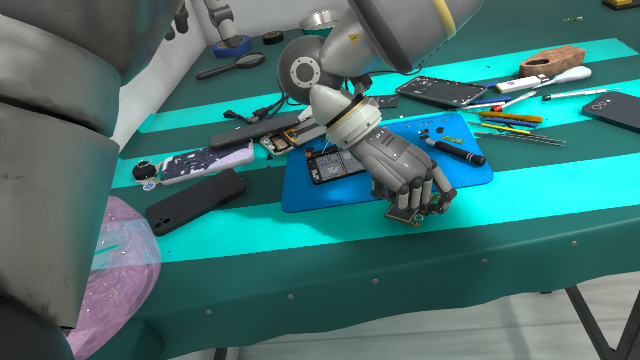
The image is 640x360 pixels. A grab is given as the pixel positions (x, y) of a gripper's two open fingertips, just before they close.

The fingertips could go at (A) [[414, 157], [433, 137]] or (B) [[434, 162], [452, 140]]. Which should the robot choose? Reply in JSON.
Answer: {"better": "B", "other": "off_balance"}

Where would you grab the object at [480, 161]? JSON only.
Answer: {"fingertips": [[442, 164], [468, 147]]}

